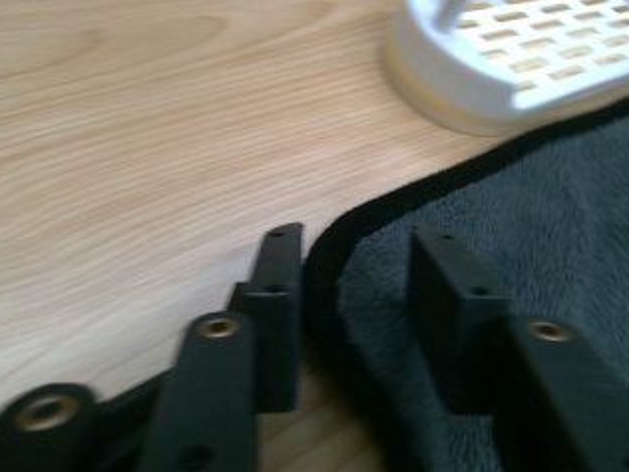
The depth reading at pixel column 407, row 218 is 118 mm.
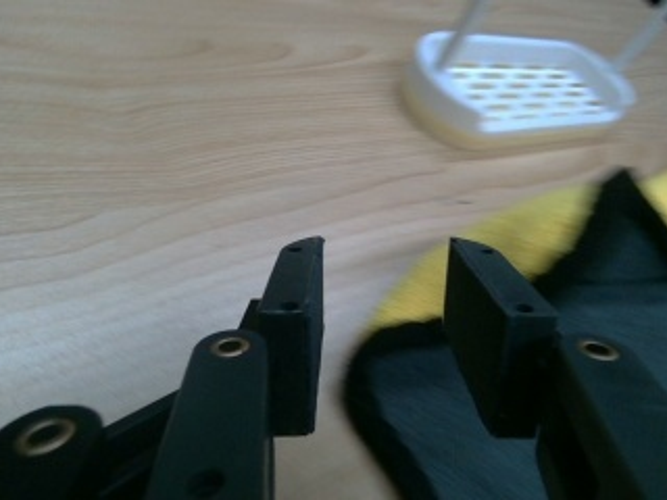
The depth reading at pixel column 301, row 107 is 217 mm.
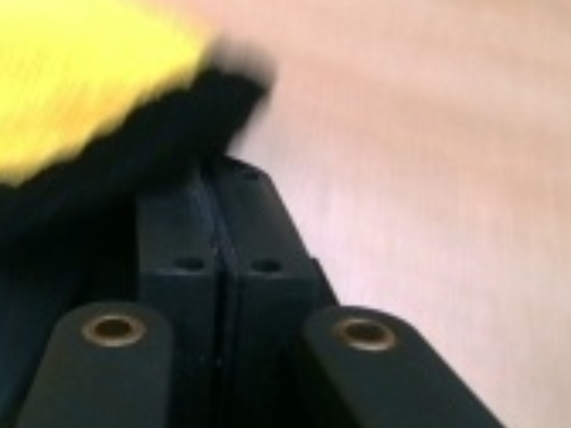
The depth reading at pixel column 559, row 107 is 149 mm.
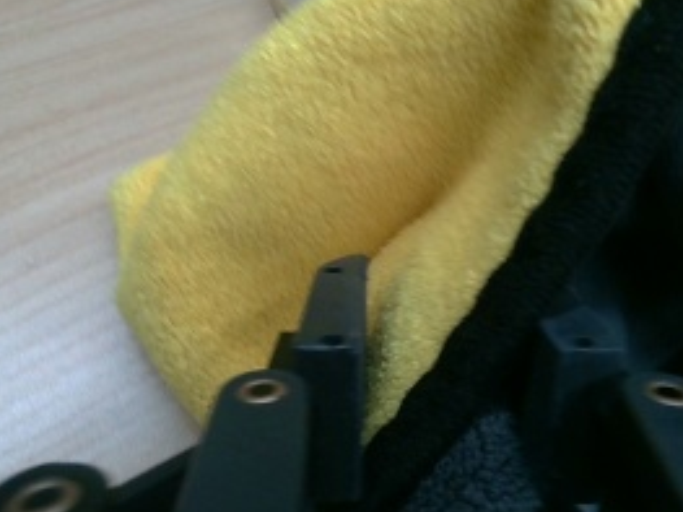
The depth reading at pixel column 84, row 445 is 140 mm.
